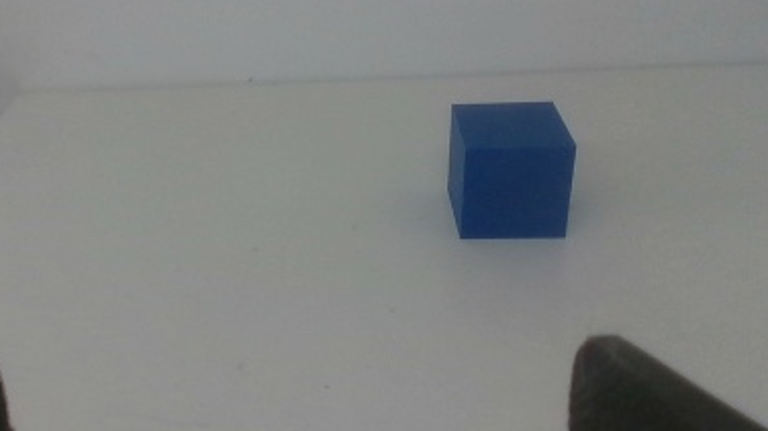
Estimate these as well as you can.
Would the centre of the photo get closer to the blue cube at column 509, row 141 if the blue cube at column 509, row 141 were nudged slightly leftward?
yes
Does the blue cube at column 509, row 141 fall inside the right half of the frame?
yes
